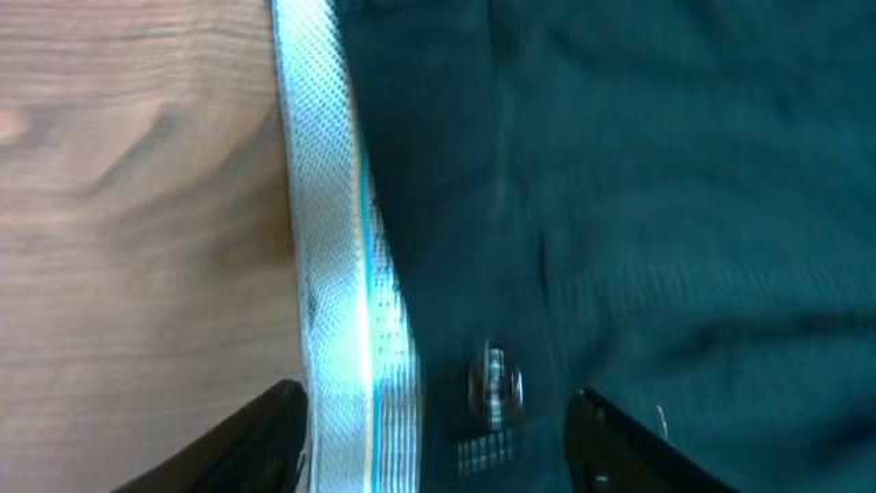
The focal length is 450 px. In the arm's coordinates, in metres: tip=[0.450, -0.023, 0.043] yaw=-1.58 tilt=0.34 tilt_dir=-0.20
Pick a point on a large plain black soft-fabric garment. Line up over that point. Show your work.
Large plain black soft-fabric garment: pixel (622, 143)
Where the gripper would land: (426, 338)
Offset right in the picture ≈ 0.060 m
Offset up in the picture ≈ 0.062 m
Picture right, in the arm's axes = (cos(yaw), sin(yaw)) = (cos(-1.58), sin(-1.58)) = (-0.009, -1.000)
Picture up, in the arm's axes = (-sin(yaw), cos(yaw)) = (1.000, -0.009)
Move = offset right · picture right + offset up · picture up = 0.060 · (-0.009, -1.000) + 0.062 · (1.000, -0.009) = (0.061, -0.061) m
New position = tip + move = (0.450, -0.023) + (0.061, -0.061) = (0.511, -0.084) m
Length of the move = √(0.061² + (-0.061)²) = 0.086 m
Lined up already (within 0.02 m)? 0.086 ≥ 0.02, so no
